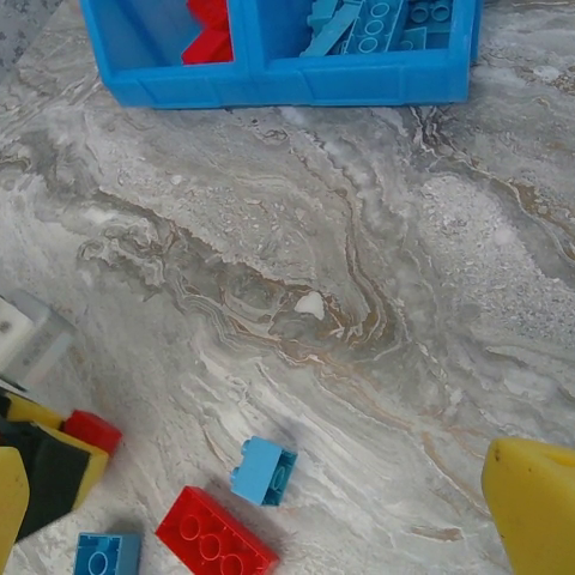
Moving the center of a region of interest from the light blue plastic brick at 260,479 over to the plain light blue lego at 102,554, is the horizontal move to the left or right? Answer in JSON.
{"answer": "left"}
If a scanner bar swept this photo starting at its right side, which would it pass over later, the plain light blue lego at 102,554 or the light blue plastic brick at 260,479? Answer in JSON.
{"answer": "the plain light blue lego"}
